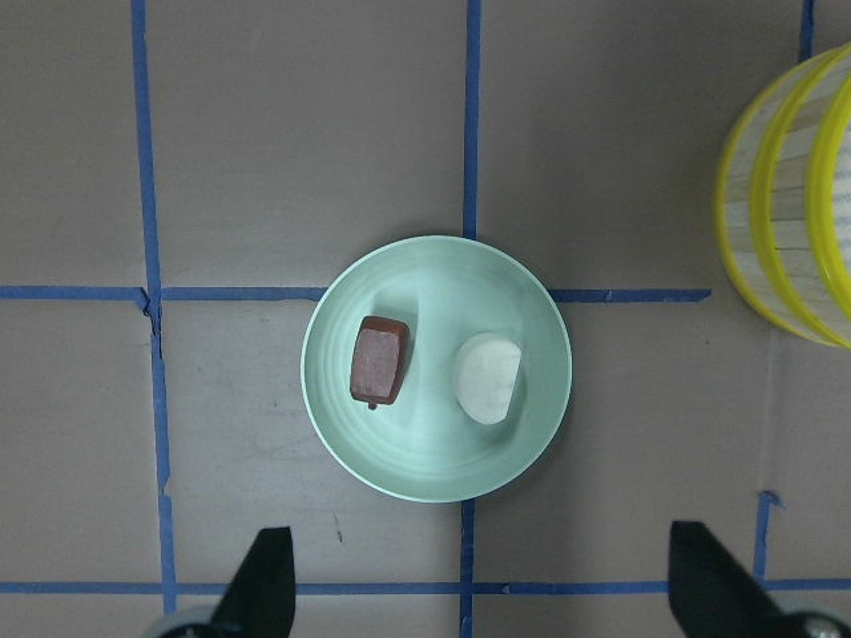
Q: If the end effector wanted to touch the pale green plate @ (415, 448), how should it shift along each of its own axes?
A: 2.5 centimeters to the left, 7.7 centimeters down, 31.2 centimeters forward.
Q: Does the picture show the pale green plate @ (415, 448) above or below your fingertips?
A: Above.
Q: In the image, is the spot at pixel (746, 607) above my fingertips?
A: No.
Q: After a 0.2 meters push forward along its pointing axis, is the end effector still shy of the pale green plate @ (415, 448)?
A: Yes.
